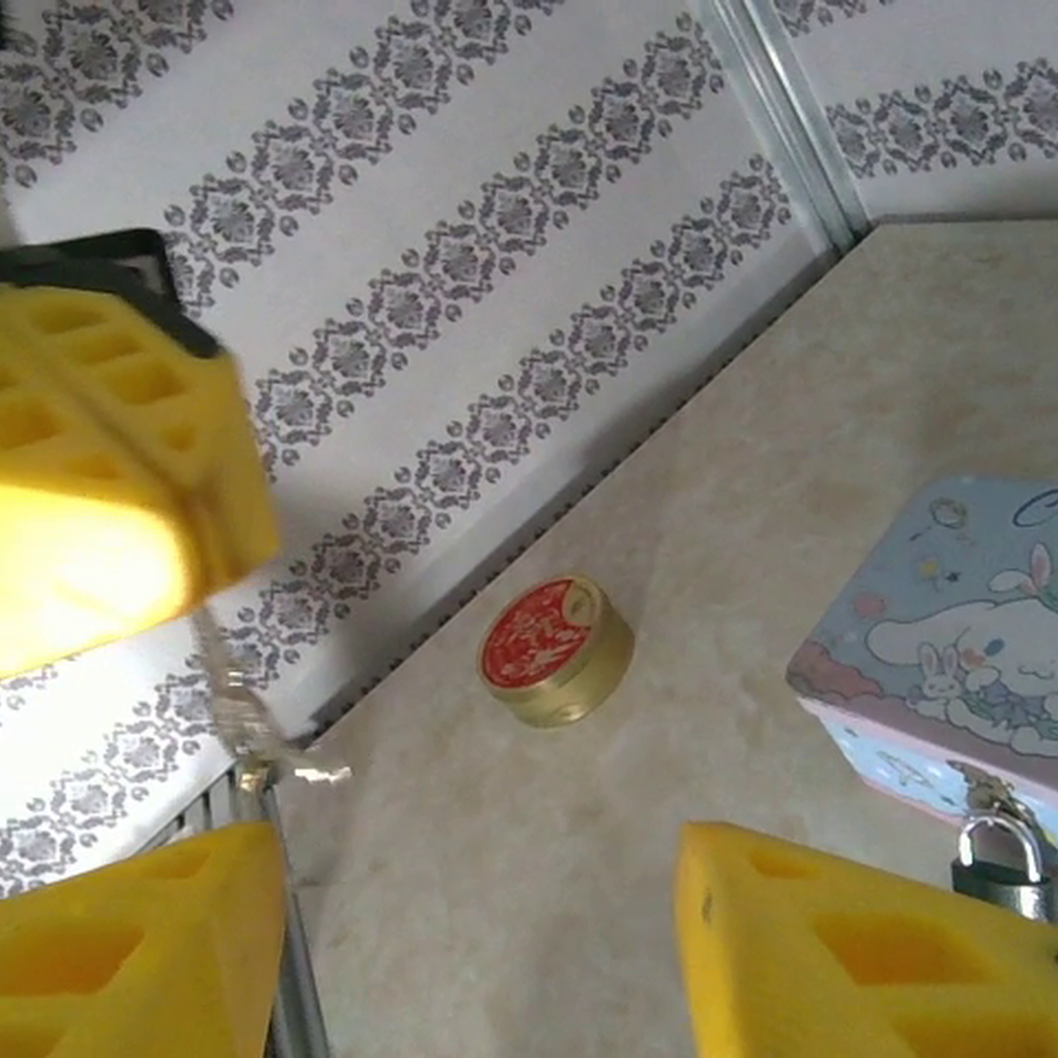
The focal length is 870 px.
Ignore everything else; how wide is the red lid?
4 in
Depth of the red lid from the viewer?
21 in
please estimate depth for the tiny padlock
12 in
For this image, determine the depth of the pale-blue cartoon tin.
12 in
